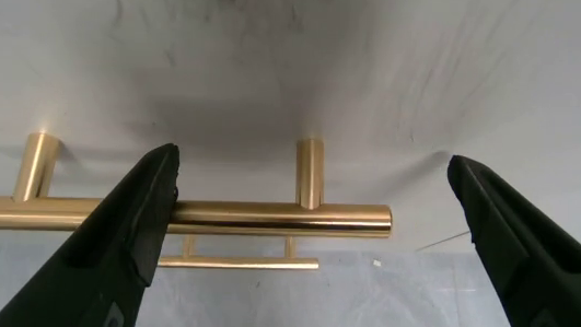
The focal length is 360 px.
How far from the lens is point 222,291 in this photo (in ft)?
1.655

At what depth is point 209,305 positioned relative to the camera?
0.496 metres

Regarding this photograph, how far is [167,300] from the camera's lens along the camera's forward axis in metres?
0.495

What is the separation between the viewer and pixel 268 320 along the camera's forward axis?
19.46 inches

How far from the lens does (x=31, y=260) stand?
0.509m

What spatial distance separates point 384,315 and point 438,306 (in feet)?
0.268

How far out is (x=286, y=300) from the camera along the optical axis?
0.505 m

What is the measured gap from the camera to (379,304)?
511 mm

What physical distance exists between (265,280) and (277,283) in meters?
0.018

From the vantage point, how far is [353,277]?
52.2 centimetres

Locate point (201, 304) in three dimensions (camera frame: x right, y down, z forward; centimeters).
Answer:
(-12.3, 19.7, 49.6)

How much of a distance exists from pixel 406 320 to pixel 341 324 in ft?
0.306

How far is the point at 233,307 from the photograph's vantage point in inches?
19.59

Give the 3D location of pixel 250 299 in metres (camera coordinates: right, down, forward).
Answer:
(-0.057, 0.192, 0.503)

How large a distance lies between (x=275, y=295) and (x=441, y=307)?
0.242m

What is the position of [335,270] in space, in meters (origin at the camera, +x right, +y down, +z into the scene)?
(0.066, 0.157, 0.523)
